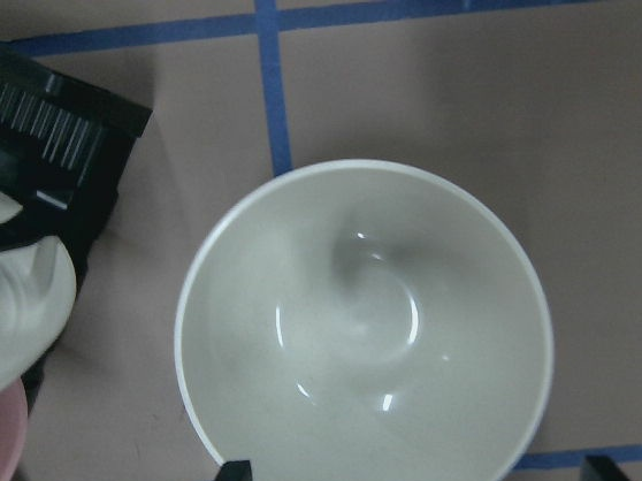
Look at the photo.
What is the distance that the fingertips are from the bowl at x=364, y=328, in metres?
0.124
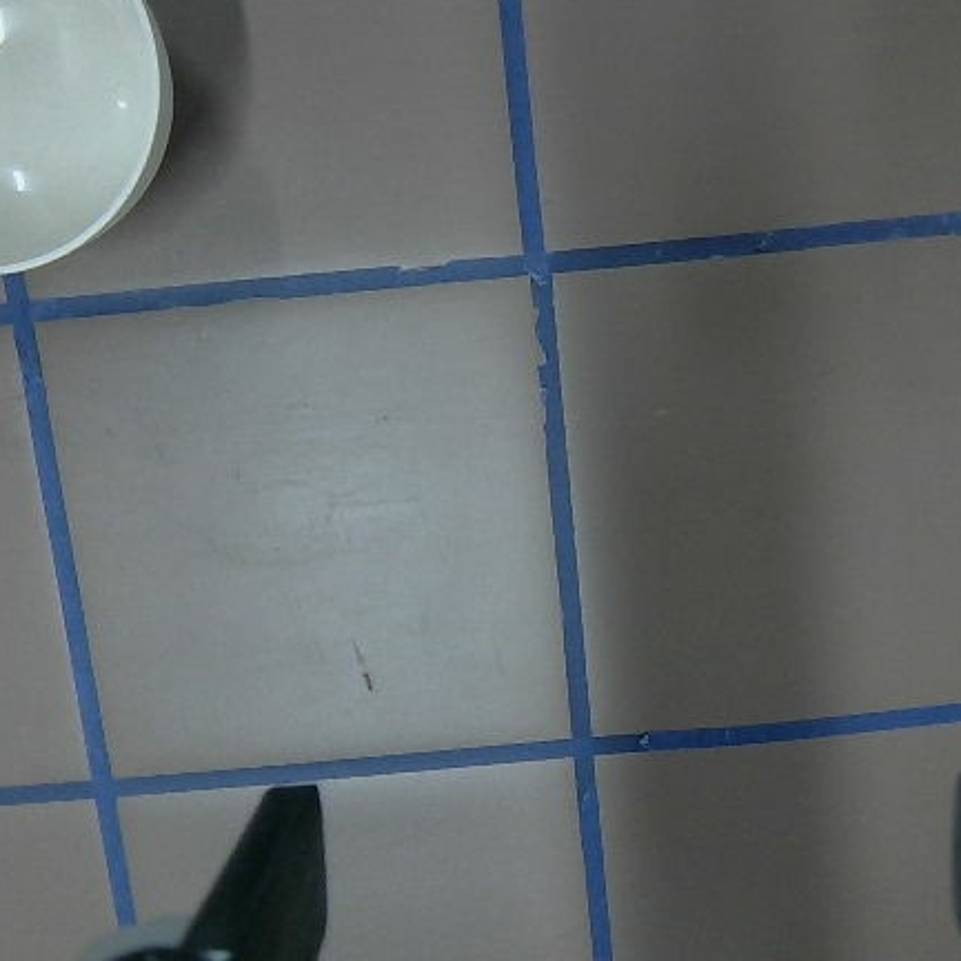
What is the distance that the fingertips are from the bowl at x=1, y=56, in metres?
0.444
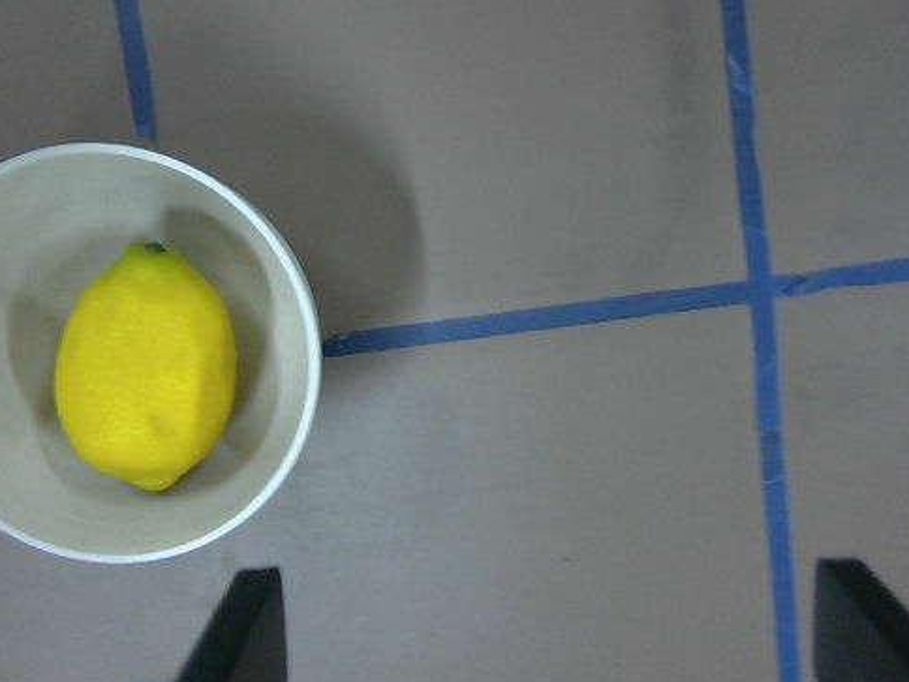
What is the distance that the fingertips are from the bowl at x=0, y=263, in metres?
0.267
